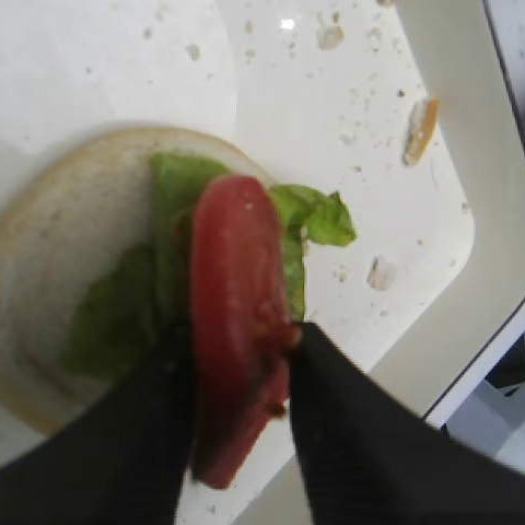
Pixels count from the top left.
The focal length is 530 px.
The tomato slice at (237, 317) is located 26 millimetres from the end effector's fingertips.
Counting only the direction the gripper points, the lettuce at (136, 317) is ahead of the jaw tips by 16 millimetres.
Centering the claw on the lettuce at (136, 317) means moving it 27 millimetres left and 2 millimetres up.
